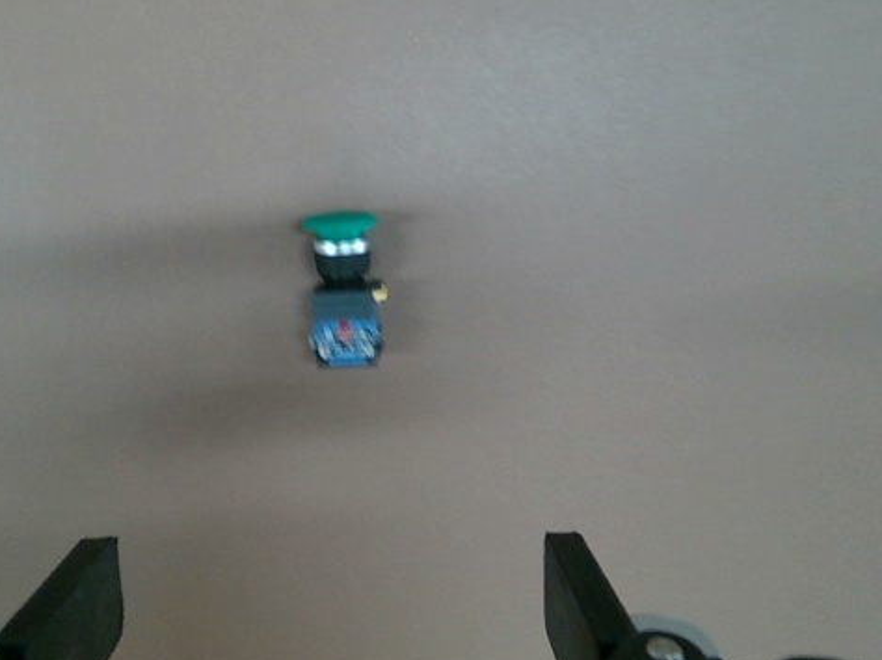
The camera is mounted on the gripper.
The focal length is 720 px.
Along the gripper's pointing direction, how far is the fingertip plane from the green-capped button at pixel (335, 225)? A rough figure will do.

~21 cm

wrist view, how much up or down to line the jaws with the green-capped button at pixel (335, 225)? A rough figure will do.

up: 7 cm

